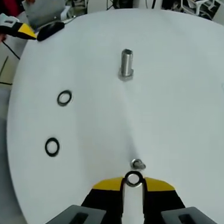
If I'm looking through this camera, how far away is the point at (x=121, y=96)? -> 231 millimetres
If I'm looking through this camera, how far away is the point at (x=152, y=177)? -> 174 millimetres
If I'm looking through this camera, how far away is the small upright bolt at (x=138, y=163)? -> 177 millimetres
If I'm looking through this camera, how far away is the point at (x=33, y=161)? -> 195 millimetres
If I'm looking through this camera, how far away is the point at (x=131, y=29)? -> 319 millimetres
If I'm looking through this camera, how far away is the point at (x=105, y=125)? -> 212 millimetres
